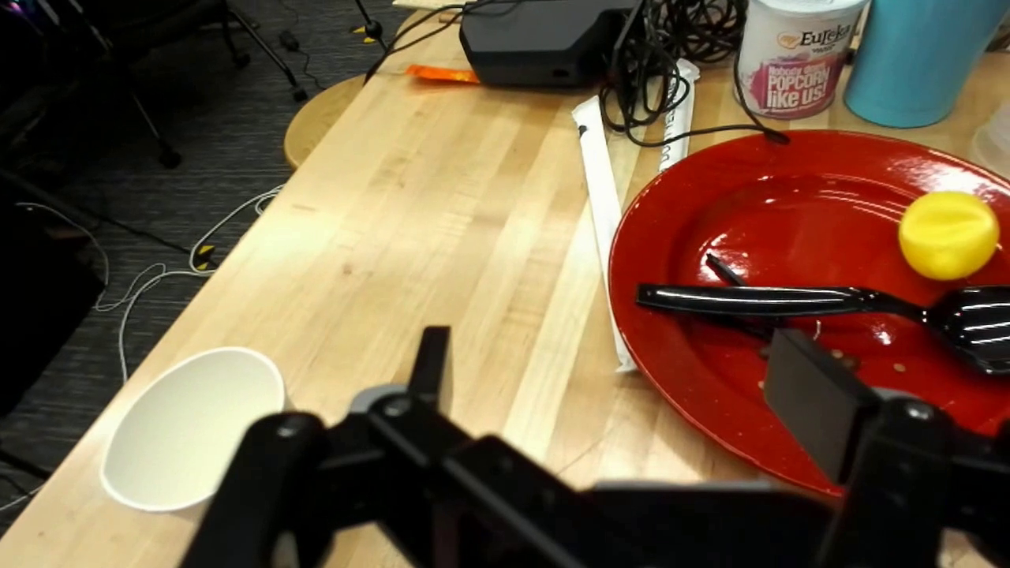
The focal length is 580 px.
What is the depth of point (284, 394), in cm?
26.4
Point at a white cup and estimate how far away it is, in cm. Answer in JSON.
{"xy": [192, 425], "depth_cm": 26.5}
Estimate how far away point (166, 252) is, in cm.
232.3
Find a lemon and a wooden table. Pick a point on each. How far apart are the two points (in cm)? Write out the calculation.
Lemon: pixel (946, 235), depth ~ 33.0 cm
Wooden table: pixel (442, 221), depth ~ 45.3 cm
Offset in the image plane ~ 30.1 cm
Depth offset = 45.3 - 33.0 = 12.3 cm
Total distance = sqrt(offset in the image plane**2 + depth offset**2) = sqrt(30.1**2 + 12.3**2) = 32.5 cm
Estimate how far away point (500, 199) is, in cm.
46.1
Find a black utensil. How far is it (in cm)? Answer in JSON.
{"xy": [790, 300], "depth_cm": 33.1}
